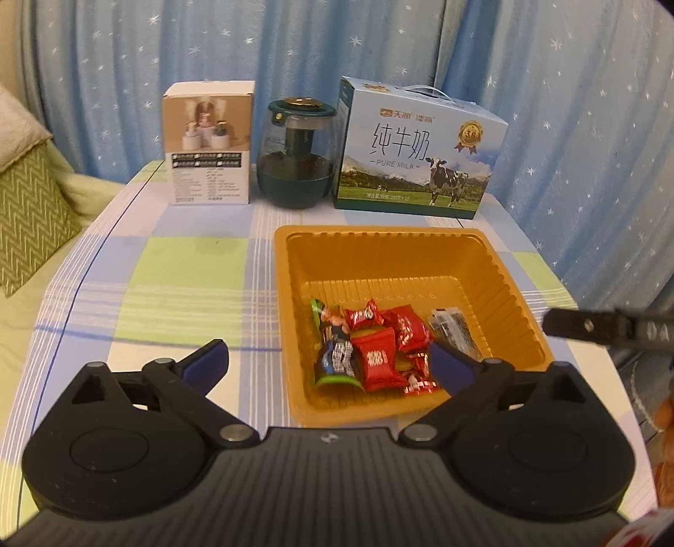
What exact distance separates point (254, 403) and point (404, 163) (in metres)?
0.405

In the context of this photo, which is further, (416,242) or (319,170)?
(319,170)

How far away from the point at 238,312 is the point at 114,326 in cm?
14.8

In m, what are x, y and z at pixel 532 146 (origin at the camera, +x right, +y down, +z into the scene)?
(0.494, -0.292, 0.605)

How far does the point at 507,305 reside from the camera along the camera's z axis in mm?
326

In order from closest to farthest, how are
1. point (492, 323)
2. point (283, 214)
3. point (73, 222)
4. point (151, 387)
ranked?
point (151, 387)
point (492, 323)
point (283, 214)
point (73, 222)

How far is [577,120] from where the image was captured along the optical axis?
1.711 feet

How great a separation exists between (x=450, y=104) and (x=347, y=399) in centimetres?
45.0

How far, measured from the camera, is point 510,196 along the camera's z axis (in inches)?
27.62

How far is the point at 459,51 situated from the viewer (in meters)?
0.549

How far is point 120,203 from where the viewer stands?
1.487 feet

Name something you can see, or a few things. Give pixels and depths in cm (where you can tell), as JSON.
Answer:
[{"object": "dark green glass jar", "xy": [297, 156]}, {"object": "small white product box", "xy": [209, 143], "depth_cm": 41.4}, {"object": "checked tabletop", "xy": [190, 269], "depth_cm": 37.1}, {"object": "blue star-patterned curtain", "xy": [569, 105], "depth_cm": 50.7}, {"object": "starry curtain", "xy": [127, 84], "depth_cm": 72.2}, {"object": "green zigzag cushion", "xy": [30, 215]}]

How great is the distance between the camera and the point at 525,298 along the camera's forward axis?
416 millimetres

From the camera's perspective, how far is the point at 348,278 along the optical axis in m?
0.384

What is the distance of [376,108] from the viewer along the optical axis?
41.0 cm

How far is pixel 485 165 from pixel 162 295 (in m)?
0.538

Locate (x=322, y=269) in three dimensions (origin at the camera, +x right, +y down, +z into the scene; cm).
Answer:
(-0.7, 0.4, 37.0)

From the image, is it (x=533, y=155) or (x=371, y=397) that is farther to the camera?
(x=533, y=155)
